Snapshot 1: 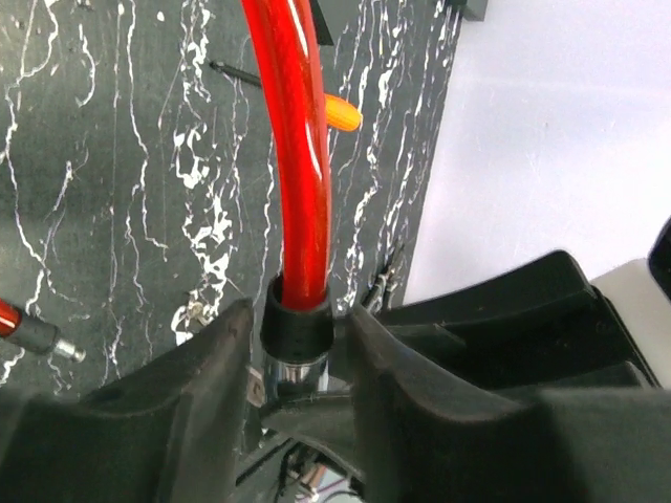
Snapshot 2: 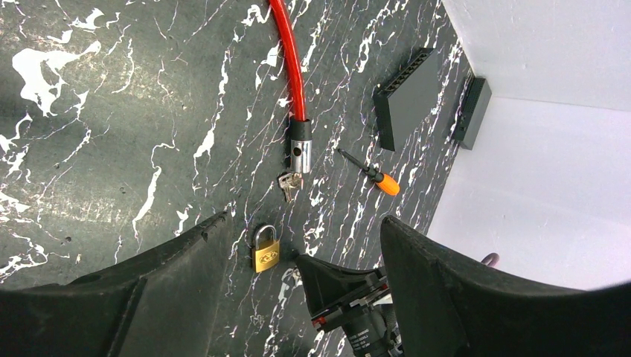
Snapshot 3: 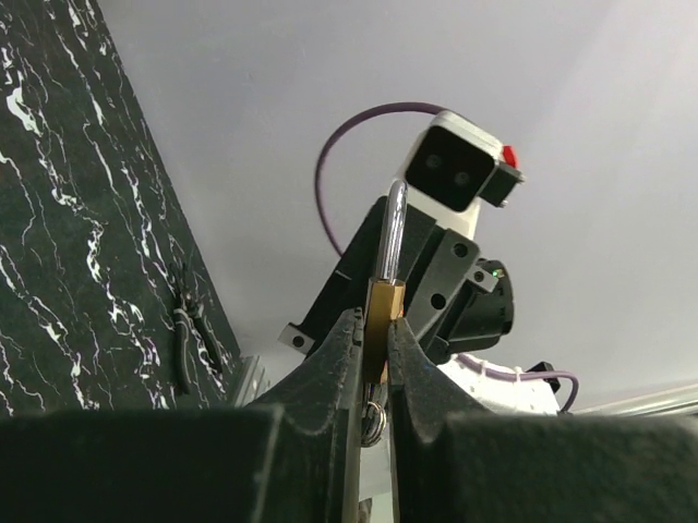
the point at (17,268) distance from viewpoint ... 0.387 meters
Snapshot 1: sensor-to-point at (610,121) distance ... 0.670 meters
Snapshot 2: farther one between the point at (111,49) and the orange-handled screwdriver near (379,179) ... The orange-handled screwdriver near (379,179)
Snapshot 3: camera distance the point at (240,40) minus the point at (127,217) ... 0.099 meters
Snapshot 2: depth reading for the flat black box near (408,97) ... 0.502 meters
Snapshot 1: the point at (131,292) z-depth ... 0.295 meters
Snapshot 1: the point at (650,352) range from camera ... 0.160 meters
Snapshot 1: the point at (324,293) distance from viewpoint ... 0.130 meters
